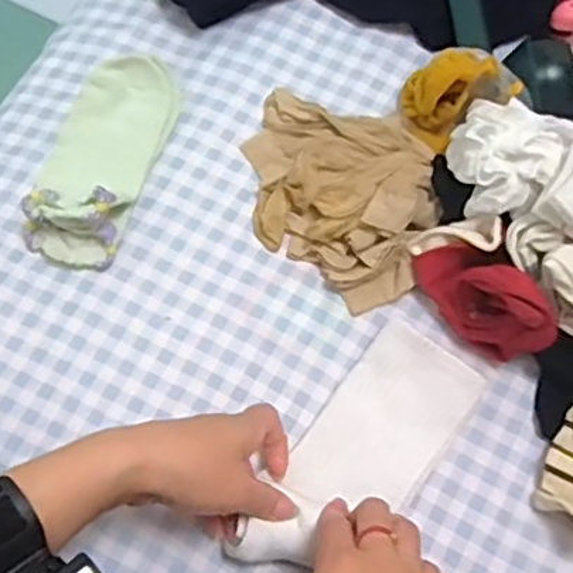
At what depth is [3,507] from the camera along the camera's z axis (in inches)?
14.20

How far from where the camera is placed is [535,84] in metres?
0.571

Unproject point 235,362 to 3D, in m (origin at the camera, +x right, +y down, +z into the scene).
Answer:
(-0.035, 0.052, 0.541)

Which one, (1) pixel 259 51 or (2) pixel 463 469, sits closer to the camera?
(2) pixel 463 469

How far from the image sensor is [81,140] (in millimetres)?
578

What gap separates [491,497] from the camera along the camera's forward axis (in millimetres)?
524

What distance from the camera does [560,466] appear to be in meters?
0.520

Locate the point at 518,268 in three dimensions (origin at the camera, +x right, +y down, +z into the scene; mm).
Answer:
(145, -11, 507)

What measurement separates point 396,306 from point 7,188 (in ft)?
0.970

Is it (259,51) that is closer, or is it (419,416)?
(419,416)

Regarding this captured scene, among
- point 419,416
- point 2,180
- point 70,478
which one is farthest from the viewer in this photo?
point 2,180

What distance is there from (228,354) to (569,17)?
0.381 metres

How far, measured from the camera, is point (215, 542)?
49.9cm

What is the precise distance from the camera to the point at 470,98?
570mm

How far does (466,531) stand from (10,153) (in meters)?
0.418

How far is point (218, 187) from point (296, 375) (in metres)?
0.153

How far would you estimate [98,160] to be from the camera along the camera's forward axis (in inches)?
22.66

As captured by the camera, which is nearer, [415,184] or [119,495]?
[119,495]

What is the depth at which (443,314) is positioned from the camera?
21.96 inches

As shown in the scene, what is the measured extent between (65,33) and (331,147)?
240 millimetres

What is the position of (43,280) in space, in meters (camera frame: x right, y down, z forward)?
(-0.170, -0.004, 0.549)

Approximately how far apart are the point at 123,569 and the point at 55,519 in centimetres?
13.7

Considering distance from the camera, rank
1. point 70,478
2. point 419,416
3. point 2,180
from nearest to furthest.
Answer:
point 70,478 < point 419,416 < point 2,180
